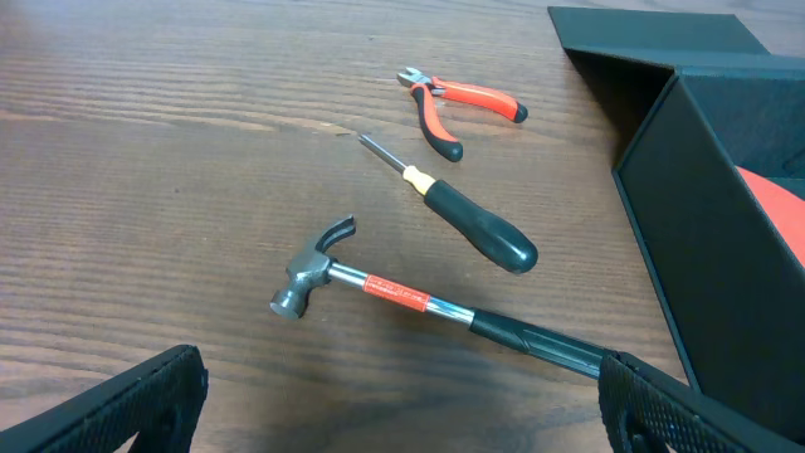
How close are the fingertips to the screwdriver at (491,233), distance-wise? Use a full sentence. Measured from the fingertips, the screwdriver at (491,233) is 14.8 centimeters away.
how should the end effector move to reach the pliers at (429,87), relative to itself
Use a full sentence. Measured from the fingertips in the gripper frame, the pliers at (429,87) lies 1.9 centimeters to the right, 3.0 centimeters up and 26.8 centimeters forward.
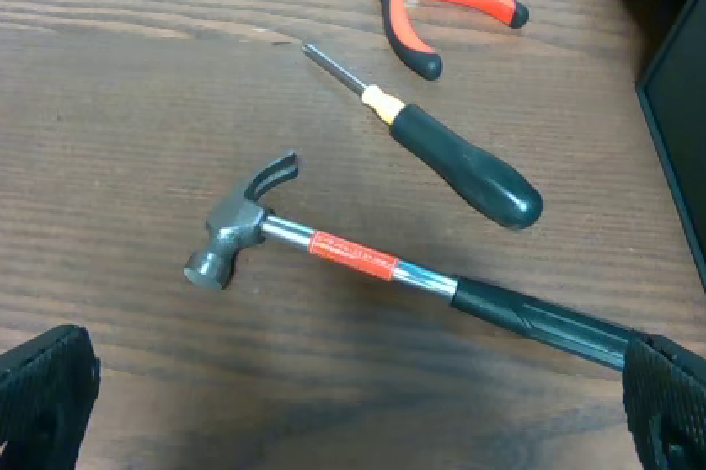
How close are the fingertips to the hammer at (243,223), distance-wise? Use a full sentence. Measured from the fingertips, the hammer at (243,223) is 13.1 centimeters away.
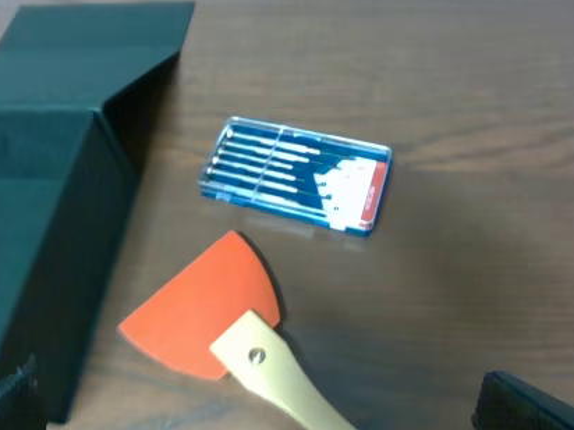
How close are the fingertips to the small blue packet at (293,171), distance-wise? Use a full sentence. Measured from the fingertips, the small blue packet at (293,171) is 25.7 centimeters away.
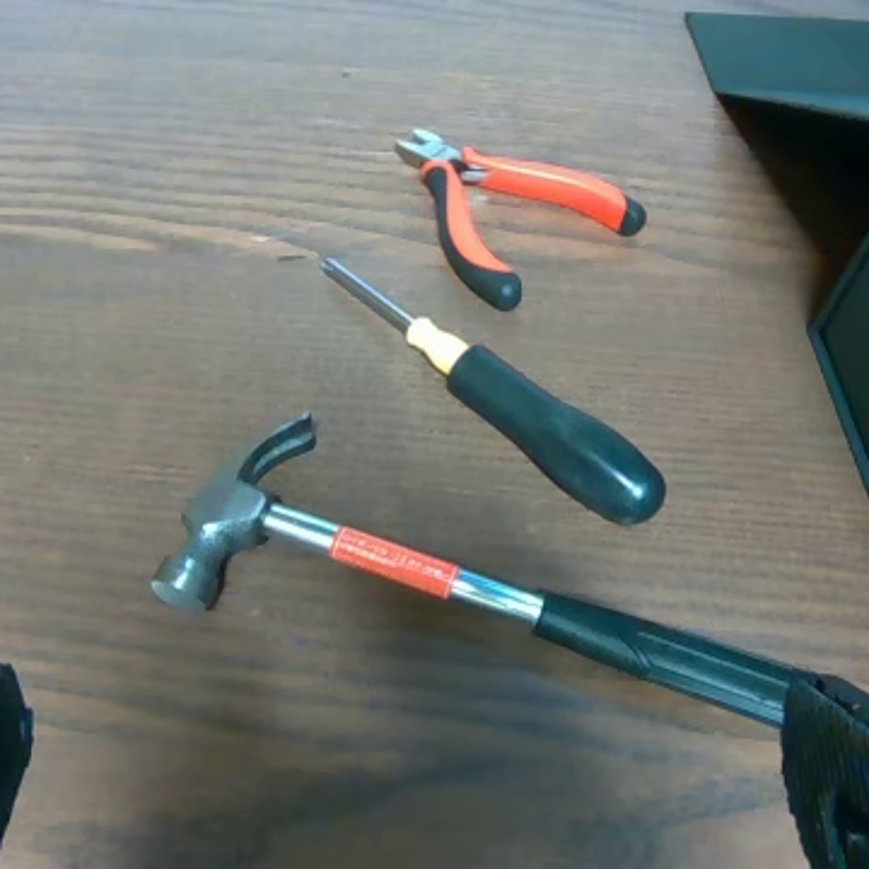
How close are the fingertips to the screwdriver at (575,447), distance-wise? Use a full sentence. Measured from the fingertips, the screwdriver at (575,447) is 14.8 centimeters away.
